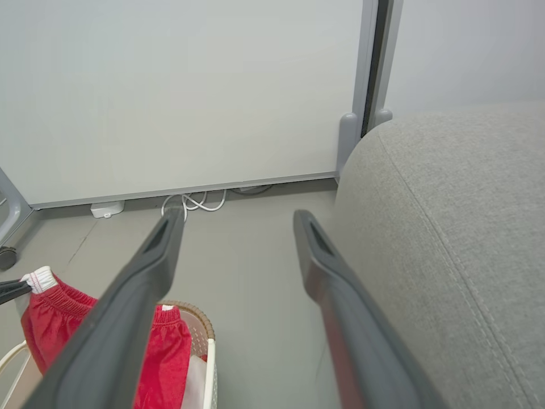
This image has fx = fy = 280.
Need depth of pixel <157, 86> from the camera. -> 22.6 inches.
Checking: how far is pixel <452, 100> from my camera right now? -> 26.1 inches.
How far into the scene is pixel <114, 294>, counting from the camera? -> 2.6 inches.
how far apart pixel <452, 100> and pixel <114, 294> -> 31.1 inches.
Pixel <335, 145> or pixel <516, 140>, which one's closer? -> Pixel <516, 140>.
